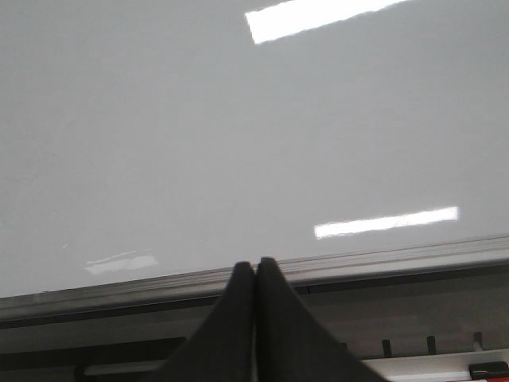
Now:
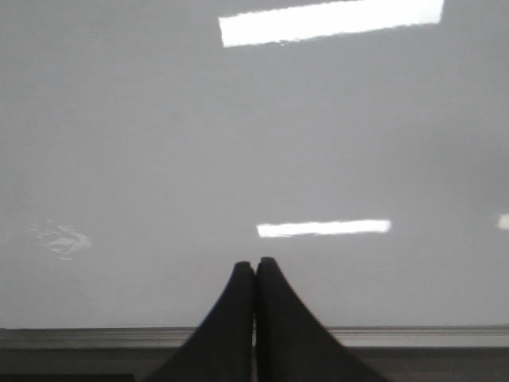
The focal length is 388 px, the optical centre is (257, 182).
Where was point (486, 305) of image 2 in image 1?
out of view
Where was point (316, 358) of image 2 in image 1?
on the gripper
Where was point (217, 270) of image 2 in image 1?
[253, 202]
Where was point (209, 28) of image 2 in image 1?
out of view
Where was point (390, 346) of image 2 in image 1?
[467, 260]
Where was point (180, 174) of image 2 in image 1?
[202, 107]
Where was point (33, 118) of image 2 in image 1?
[55, 78]
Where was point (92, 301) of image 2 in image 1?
[128, 250]
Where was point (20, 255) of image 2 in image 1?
[54, 214]
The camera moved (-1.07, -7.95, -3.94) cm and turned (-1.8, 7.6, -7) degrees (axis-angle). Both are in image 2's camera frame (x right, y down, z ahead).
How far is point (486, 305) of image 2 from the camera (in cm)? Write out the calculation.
Same point in image 1: out of view, so can't triangulate
Depth ≈ 34.0 cm
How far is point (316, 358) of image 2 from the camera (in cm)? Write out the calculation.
Same point in image 1: it moves with the camera, so can't triangulate
Depth ≈ 6.8 cm
